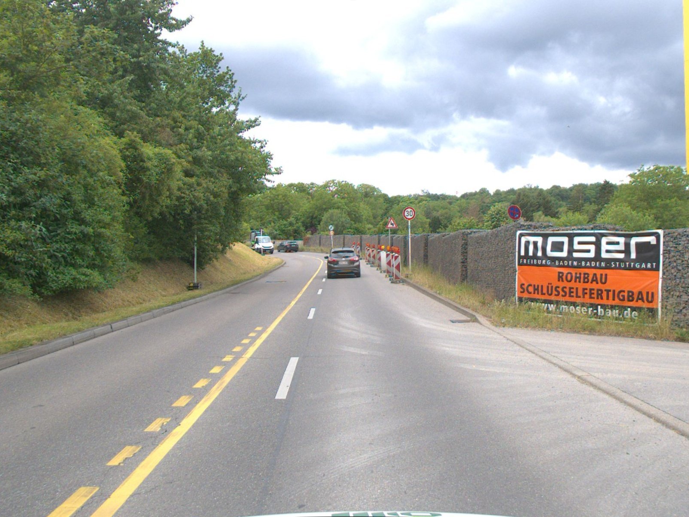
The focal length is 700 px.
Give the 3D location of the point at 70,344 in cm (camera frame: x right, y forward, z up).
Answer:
(-445, 1136, -133)

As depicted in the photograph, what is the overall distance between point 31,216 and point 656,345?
1183cm

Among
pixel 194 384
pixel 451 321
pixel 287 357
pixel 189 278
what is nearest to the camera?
pixel 194 384

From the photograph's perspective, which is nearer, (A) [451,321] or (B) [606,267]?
(B) [606,267]

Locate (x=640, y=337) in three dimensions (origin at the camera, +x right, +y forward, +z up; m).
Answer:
(5.26, 12.35, -1.34)

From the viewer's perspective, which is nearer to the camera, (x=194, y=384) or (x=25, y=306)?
(x=194, y=384)

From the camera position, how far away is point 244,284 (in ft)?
106

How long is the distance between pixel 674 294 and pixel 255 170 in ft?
67.2

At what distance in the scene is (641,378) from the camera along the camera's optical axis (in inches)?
330

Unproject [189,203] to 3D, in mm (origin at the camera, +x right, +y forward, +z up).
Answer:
(-5643, 25286, 1913)

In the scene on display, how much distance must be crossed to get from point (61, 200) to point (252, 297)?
10416 millimetres

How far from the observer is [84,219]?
52.7 feet

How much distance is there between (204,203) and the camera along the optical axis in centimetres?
2538

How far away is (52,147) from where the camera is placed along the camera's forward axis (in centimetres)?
1528

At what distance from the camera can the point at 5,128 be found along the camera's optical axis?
14.4m

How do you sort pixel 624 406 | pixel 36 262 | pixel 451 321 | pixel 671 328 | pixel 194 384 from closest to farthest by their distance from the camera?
pixel 624 406 < pixel 194 384 < pixel 671 328 < pixel 36 262 < pixel 451 321

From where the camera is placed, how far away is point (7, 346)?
9829mm

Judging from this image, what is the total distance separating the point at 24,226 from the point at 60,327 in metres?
1.95

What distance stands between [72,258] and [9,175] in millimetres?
2552

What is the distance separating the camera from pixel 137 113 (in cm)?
2538

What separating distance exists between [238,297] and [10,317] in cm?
1213

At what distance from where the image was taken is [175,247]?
29180 millimetres
